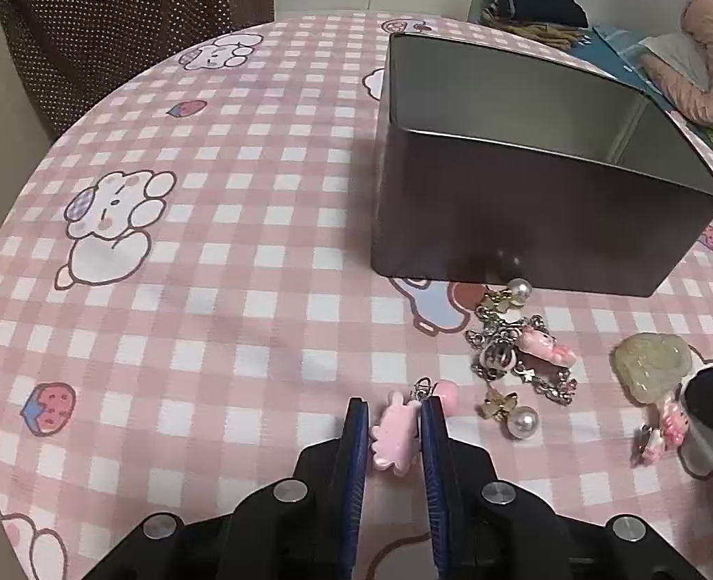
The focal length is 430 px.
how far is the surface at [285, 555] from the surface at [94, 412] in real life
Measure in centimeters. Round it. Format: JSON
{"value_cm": 10}
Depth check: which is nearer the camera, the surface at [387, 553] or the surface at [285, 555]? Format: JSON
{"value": "surface at [285, 555]"}
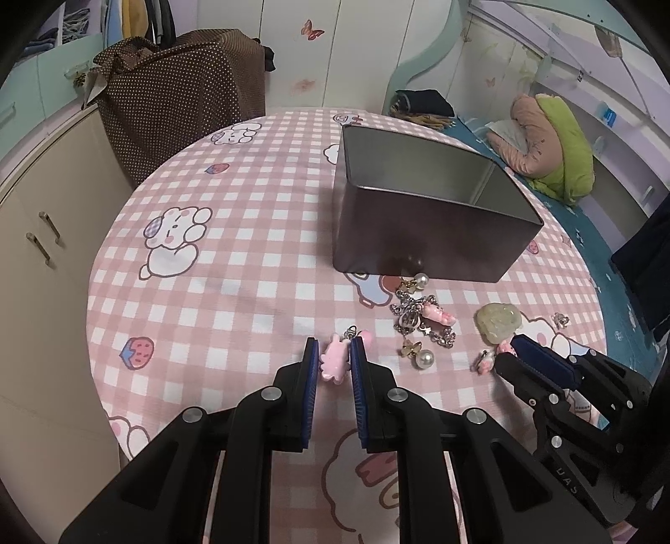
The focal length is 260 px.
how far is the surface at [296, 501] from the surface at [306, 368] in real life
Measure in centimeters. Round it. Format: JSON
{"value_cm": 7}
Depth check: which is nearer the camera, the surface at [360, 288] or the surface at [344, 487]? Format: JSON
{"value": "surface at [344, 487]"}
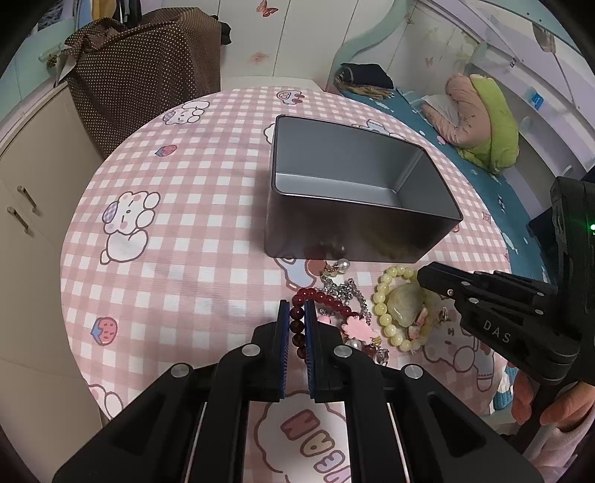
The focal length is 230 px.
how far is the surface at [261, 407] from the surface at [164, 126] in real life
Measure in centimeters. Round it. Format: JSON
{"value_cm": 34}
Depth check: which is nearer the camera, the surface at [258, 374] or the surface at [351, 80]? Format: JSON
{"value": "surface at [258, 374]"}
